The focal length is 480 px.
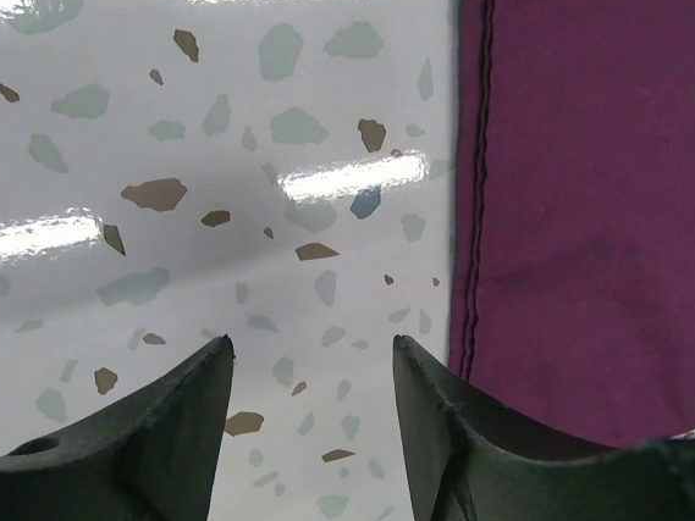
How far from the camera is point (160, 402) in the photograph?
0.303ft

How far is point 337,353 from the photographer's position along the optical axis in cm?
22.2

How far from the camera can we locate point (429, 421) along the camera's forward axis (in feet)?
0.316

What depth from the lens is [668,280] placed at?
0.920 feet

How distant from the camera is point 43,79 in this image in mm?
140

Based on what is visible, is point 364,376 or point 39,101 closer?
point 39,101

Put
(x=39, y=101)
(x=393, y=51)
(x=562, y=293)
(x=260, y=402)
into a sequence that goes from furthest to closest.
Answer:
(x=562, y=293) > (x=260, y=402) > (x=393, y=51) > (x=39, y=101)

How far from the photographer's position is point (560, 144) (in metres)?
0.211

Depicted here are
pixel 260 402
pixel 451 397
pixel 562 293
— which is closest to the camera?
pixel 451 397

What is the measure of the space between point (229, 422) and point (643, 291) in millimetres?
240

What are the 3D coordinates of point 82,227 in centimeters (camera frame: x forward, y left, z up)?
(16.1, 9.1, 1.1)

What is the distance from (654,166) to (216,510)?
0.279m

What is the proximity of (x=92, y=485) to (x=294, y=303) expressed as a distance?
0.472ft

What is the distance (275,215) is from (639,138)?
0.582 ft

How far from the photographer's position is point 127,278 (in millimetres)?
173

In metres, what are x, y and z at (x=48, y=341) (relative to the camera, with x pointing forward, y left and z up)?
(0.172, 0.111, -0.030)

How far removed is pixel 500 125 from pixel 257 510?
0.730ft

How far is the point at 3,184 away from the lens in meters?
0.147

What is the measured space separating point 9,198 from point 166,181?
0.159 ft

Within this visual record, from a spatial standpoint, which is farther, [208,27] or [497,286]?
[497,286]

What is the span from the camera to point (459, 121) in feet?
0.638

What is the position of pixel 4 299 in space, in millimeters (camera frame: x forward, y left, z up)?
(161, 119, -14)

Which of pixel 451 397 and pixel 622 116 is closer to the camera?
pixel 451 397
